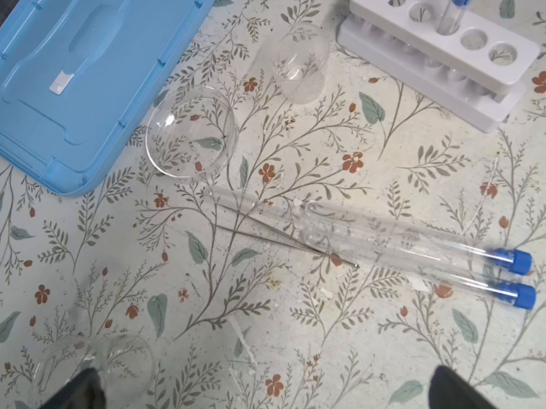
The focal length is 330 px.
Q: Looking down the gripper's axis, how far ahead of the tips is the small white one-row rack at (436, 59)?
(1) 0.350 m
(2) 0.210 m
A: (2) 0.210 m
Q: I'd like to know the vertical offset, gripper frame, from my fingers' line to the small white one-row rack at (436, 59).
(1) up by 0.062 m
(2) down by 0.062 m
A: (1) up by 0.062 m
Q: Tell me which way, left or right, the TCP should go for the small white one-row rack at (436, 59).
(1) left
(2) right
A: (2) right
